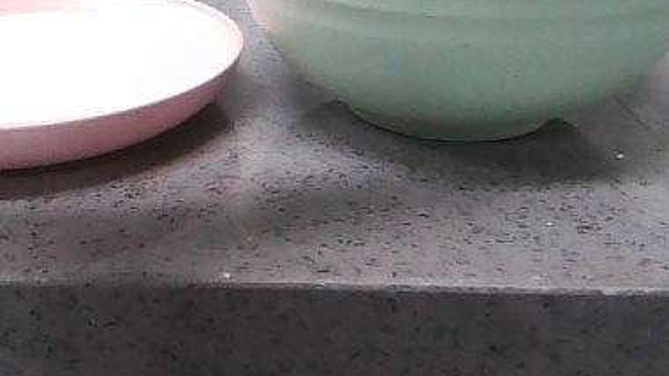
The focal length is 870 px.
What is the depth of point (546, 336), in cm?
25.6
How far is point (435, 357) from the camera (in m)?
0.260
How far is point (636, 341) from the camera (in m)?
0.256
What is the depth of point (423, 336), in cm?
25.7
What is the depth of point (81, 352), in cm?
26.2
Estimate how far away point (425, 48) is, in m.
0.281
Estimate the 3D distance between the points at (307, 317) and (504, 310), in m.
0.058
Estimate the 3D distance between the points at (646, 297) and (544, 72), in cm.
7.9
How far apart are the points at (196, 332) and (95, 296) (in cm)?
3.2
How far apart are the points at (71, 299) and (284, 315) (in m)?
0.063
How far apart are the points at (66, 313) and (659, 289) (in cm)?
17.3
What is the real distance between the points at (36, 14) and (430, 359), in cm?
29.1
